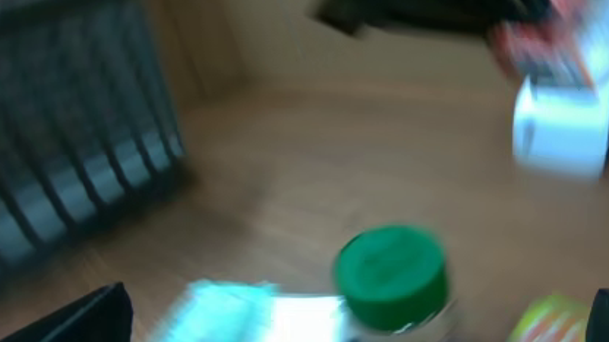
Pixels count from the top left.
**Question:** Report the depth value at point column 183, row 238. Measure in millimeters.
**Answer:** Approximately 554 mm.

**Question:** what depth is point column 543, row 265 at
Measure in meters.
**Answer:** 0.332 m.

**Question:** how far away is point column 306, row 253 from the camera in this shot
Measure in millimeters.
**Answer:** Its depth is about 448 mm.

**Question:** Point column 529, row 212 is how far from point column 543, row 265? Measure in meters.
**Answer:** 0.064 m

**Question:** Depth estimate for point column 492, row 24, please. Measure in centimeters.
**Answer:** 20.2 cm from the camera.

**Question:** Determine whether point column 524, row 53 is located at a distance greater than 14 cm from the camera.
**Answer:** Yes.

